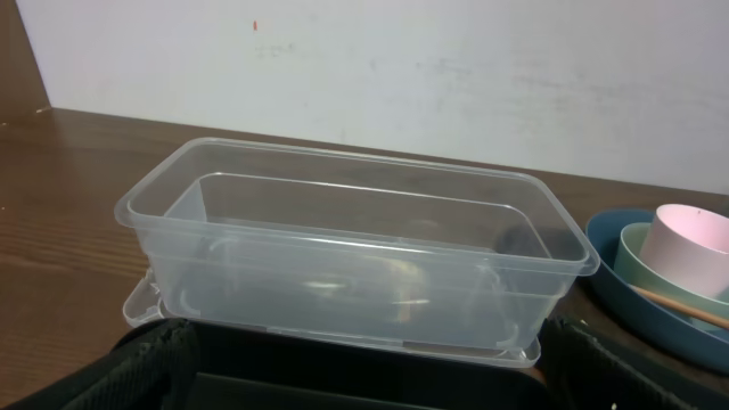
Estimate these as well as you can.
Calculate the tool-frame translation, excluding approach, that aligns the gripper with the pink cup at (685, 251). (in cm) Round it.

right 26 cm, down 10 cm

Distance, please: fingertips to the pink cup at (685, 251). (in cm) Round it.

34 cm

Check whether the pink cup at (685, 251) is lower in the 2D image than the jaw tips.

no

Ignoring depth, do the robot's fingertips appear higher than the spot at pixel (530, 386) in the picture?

yes

